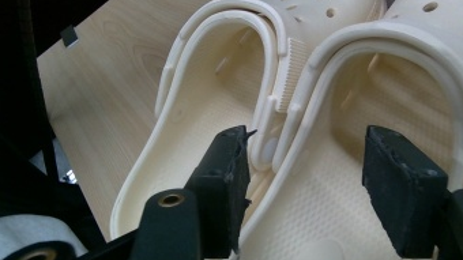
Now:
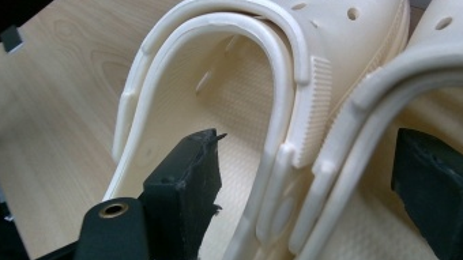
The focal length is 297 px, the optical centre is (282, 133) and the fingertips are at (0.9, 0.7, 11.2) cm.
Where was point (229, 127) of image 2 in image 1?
[239, 100]
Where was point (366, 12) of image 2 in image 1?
[341, 12]
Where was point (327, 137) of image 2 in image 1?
[295, 88]
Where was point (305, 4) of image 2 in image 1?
[296, 6]
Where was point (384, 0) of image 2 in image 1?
[356, 3]
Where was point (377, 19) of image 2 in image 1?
[349, 17]
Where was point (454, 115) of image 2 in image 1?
[408, 90]
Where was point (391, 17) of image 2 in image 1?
[363, 15]
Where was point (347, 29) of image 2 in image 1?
[324, 23]
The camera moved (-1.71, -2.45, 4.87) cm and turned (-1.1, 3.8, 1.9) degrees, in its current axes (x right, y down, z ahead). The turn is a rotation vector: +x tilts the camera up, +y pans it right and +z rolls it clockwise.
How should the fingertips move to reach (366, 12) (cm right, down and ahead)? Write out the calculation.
In image 1: (341, 12)
Lens distortion: small
Corrected for the turn = (341, 12) rotated by (1.1, -3.8, -1.9) degrees = (317, 5)
Disparity in x = 317 - 366 = -49 px
Pixels from centre = 317 - 282 = 35 px
Depth = (focal length × move right - pixels from centre × move ahead) / disparity = (297 × (-1.71) - 35 × 4.87) / (-49) = (-507.87 - 170.45) / (-49) = -678.32 / (-49) = 13.8 cm
Right of the camera = (x - centre x) × depth / focal length = (366 - 282) × 13.8 / 297 = 3.9 cm
Down from the camera = (y - centre y) × depth / focal length = (12 - 133) × 13.8 / 297 = -5.6 cm
Offset = (right, down, depth) - fingertips = (3.9, -5.6, 13.8) - (0.9, 0.7, 11.2) = (3.0, -6.3, 2.6) cm
Between the fingers? no
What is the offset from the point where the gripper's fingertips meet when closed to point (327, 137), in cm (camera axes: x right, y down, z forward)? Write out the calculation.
In image 1: (295, 88)
Lens distortion: small
Corrected for the turn = (295, 88) rotated by (1.1, -3.8, -1.9) degrees = (274, 82)
Disparity in y = 82 - 137 = -55 px
Pixels from centre = 82 - 133 = -51 px
Depth = (focal length × move down - pixels from centre × move ahead) / disparity = (297 × (-2.45) - (-51) × 4.87) / (-55) = (-727.65 - (-248.37)) / (-55) = -479.28 / (-55) = 8.7 cm
Right of the camera = (x - centre x) × depth / focal length = (327 - 282) × 8.7 / 297 = 1.3 cm
Down from the camera = (y - centre y) × depth / focal length = (137 - 133) × 8.7 / 297 = 0.1 cm
Offset = (right, down, depth) - fingertips = (1.3, 0.1, 8.7) - (0.9, 0.7, 11.2) = (0.4, -0.6, -2.5) cm
Between the fingers? maybe
